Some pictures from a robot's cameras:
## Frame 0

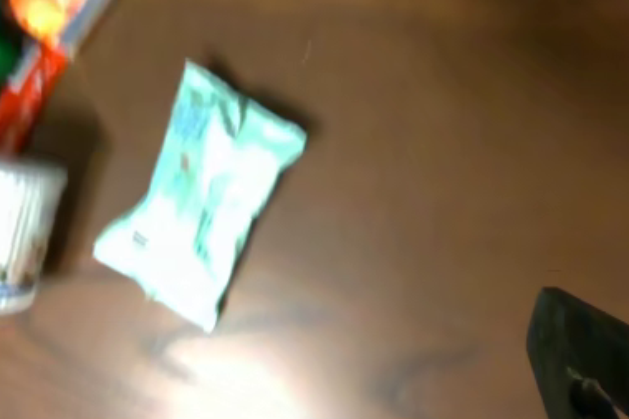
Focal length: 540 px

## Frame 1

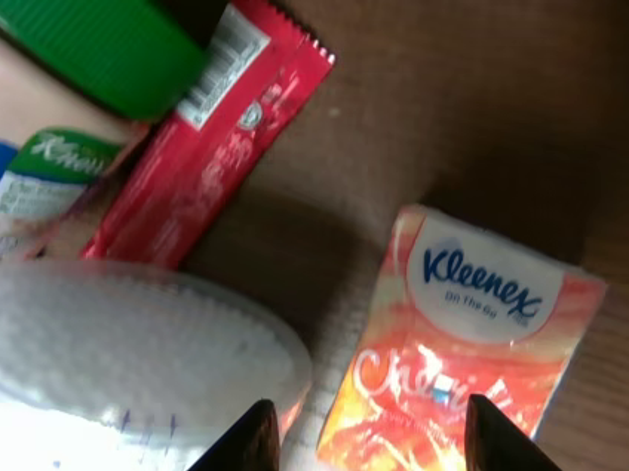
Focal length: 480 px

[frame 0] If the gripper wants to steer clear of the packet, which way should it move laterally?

Right

